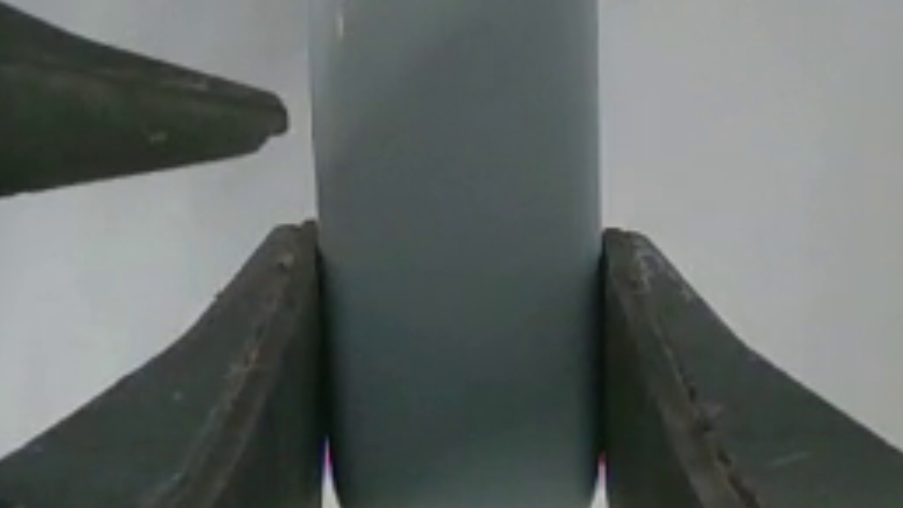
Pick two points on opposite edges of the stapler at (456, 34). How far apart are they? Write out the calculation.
True size ≈ 2.8 cm
Endpoints: (309, 38), (596, 32)
Size in the image = √((596 - 309)² + (38 - 32)²) = 287 px
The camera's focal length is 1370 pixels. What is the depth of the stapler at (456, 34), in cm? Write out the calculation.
Distance = focal length × true size / size in the image = 1370 × 2.8 / 287 = 13.4 cm
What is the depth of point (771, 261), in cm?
30.4
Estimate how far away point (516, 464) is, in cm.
13.7
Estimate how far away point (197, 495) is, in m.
0.081
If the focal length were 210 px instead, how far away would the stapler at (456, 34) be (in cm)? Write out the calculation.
Distance = focal length × true size / size in the image = 210 × 2.8 / 287 = 2.0 cm
